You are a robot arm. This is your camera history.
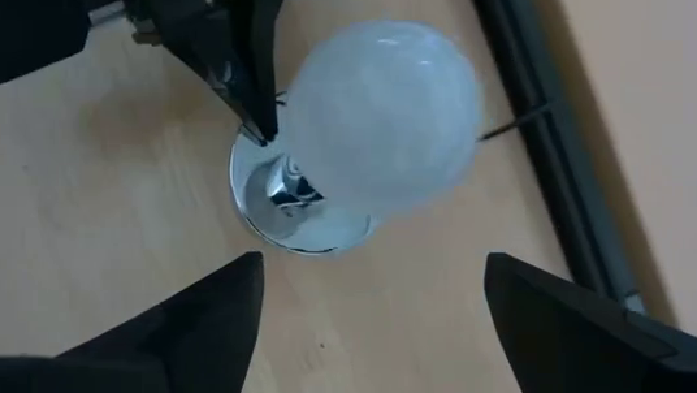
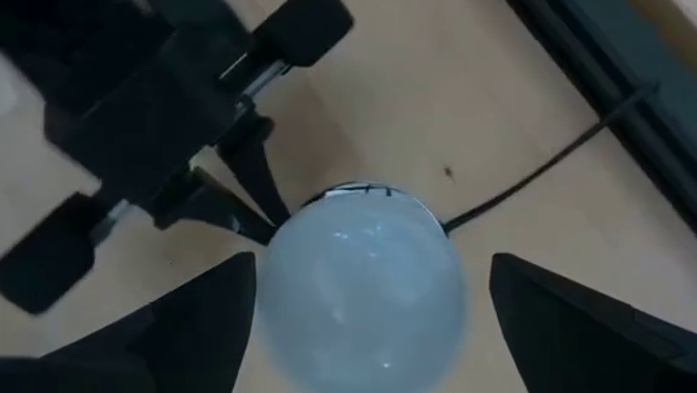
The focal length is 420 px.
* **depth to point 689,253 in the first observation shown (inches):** 12.5
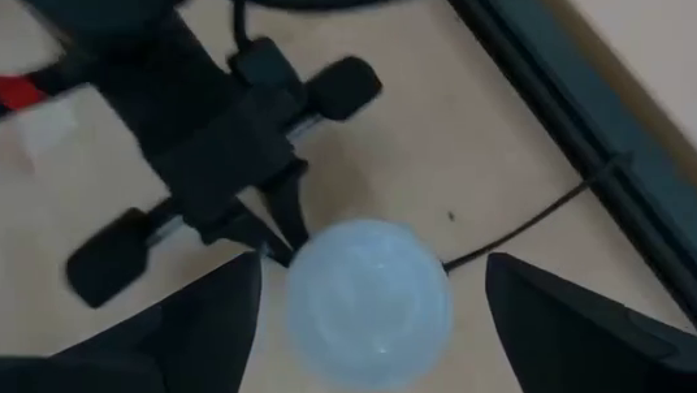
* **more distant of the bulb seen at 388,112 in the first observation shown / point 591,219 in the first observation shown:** point 591,219 in the first observation shown
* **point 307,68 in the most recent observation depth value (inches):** 12.2
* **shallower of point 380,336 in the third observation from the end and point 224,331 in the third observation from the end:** point 224,331 in the third observation from the end
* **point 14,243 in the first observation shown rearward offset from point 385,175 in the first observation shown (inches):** 3.5
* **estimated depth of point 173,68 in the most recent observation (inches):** 6.5
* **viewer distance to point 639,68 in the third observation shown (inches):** 11.4
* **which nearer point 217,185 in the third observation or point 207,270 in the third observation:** point 217,185 in the third observation
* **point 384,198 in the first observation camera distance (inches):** 4.7
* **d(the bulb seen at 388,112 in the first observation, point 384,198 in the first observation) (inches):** 1.0
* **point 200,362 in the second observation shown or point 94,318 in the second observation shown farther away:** point 94,318 in the second observation shown
